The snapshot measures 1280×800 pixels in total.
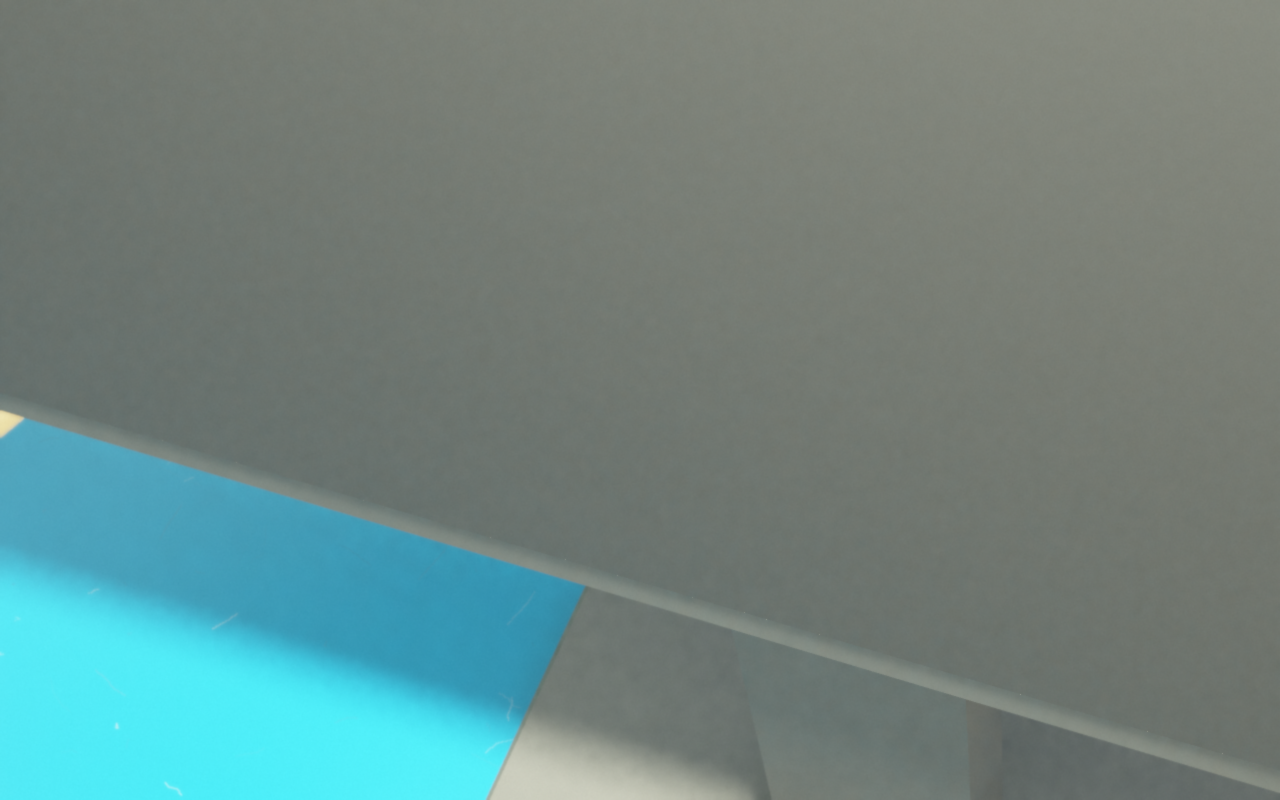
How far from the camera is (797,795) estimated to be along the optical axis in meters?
0.548

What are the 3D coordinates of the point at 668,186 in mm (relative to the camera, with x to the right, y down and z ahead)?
(4, -33, 328)

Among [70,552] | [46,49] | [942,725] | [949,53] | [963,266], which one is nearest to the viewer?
[949,53]

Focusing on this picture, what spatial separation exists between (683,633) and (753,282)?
287mm

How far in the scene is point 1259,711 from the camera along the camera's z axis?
15.43 inches

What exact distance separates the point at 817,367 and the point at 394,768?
0.302 m

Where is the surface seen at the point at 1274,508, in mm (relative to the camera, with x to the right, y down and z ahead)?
(101, 17, 335)

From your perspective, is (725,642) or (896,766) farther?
(725,642)

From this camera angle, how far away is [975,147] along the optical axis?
0.291 metres

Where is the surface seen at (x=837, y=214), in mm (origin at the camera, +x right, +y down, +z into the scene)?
(30, -28, 316)

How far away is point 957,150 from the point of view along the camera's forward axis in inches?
11.54

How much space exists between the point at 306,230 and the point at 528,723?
0.838 ft

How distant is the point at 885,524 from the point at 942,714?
0.321 feet

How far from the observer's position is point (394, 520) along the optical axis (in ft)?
1.569

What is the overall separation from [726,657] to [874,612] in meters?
0.191

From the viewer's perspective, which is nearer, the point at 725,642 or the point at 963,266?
the point at 963,266

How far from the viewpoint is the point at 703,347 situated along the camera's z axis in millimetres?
363

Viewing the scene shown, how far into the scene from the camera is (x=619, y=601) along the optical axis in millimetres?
623

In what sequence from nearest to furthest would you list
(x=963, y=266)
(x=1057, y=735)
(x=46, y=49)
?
(x=963, y=266)
(x=46, y=49)
(x=1057, y=735)

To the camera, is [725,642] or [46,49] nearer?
[46,49]

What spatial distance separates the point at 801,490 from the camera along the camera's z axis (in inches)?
15.39

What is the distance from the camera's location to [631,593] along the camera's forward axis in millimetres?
460
